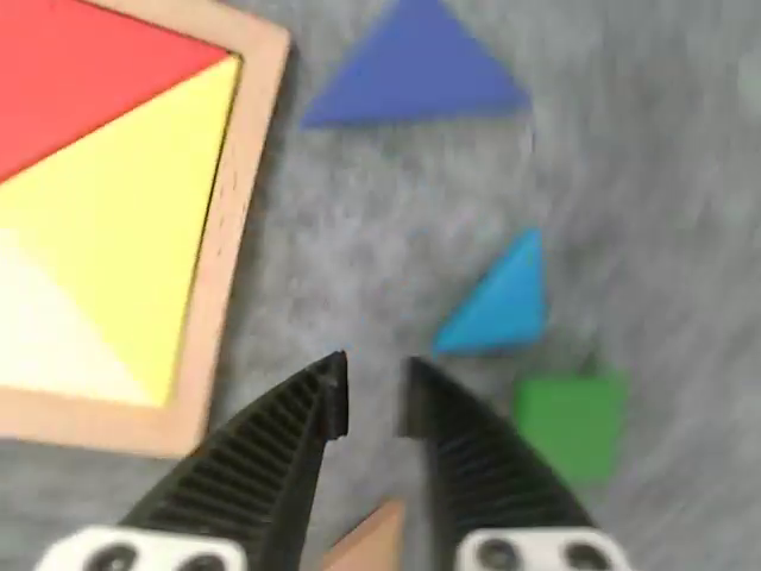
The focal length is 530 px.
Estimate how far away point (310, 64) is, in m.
0.143
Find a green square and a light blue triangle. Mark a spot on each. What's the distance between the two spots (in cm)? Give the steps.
Green square: at (577, 426), depth: about 17.2 cm
Light blue triangle: at (500, 303), depth: about 16.0 cm
Difference across the image: about 4.8 cm
Depth difference = 17.2 - 16.0 = 1.2 cm
Total distance = sqrt(difference across the image^2 + depth difference^2) = sqrt(4.8^2 + 1.2^2) = 4.9 cm
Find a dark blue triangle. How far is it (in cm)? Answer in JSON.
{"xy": [416, 71], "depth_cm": 14.1}
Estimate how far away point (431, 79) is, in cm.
14.2
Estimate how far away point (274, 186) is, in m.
0.147
